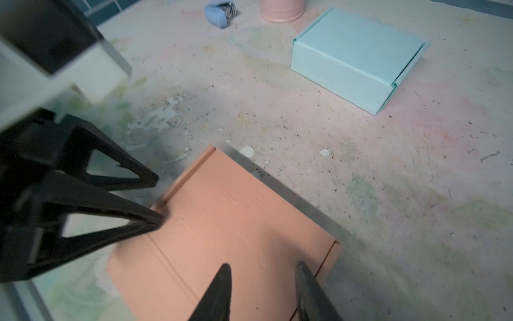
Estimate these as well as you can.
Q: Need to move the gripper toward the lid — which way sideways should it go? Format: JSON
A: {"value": "right"}
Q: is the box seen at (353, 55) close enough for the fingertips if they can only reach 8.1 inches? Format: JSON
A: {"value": false}
